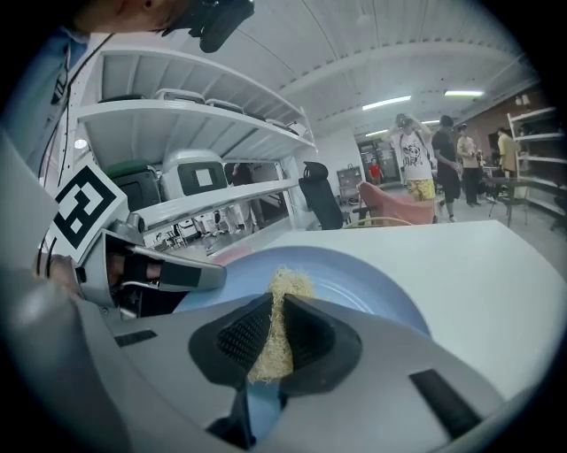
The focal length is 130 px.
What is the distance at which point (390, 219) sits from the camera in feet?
1.667

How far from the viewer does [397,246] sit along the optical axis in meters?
0.256

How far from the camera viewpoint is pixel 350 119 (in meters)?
3.153

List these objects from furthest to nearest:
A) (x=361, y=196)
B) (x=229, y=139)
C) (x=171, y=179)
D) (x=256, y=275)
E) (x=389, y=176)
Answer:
(x=389, y=176) > (x=361, y=196) > (x=229, y=139) > (x=171, y=179) > (x=256, y=275)

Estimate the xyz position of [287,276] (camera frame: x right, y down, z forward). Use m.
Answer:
(0.006, 0.043, 0.121)

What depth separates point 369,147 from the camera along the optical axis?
12.163 feet

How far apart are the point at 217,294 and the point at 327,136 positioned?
5383 mm

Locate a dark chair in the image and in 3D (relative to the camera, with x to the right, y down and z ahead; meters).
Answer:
[316,196], at (0.271, -0.251, 0.977)

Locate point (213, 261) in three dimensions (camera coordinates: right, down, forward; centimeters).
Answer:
(-42.7, 19.8, 78.3)

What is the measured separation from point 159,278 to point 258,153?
1445 mm

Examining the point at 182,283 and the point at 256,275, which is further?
the point at 256,275

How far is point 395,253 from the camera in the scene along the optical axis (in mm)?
239

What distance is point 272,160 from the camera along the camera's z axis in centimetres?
168.6

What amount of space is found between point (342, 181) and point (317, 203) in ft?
13.645

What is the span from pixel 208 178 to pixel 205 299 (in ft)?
1.945

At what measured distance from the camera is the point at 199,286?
0.120 m

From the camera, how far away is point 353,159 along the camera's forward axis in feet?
13.111

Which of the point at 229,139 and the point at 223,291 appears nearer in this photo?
the point at 223,291
